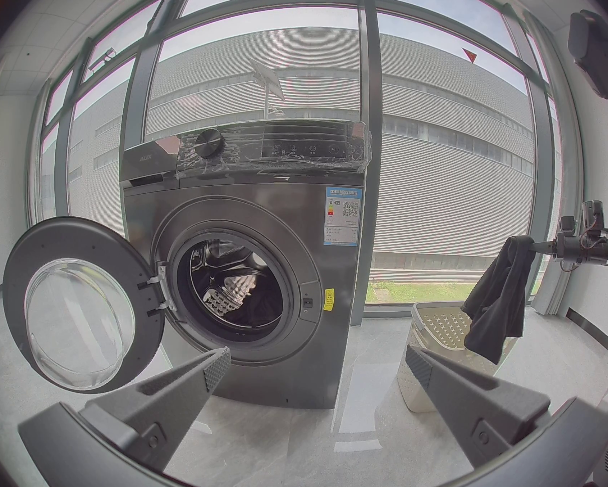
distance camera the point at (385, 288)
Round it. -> 1.07 m
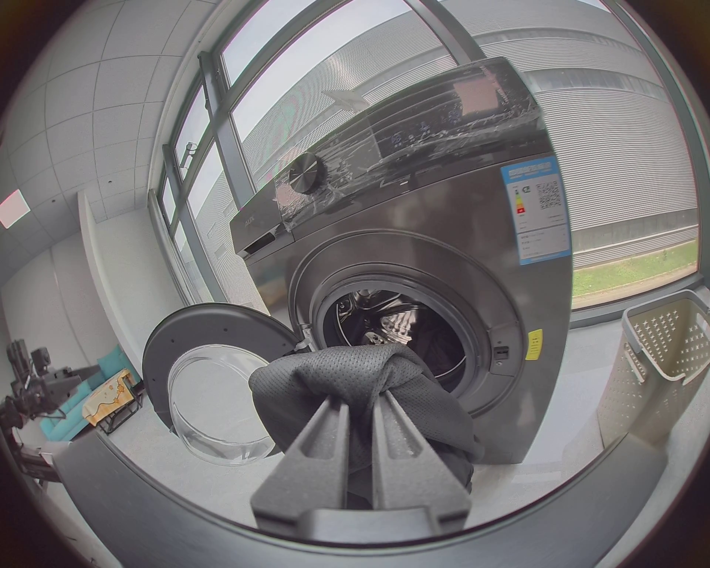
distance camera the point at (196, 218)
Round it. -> 1.82 m
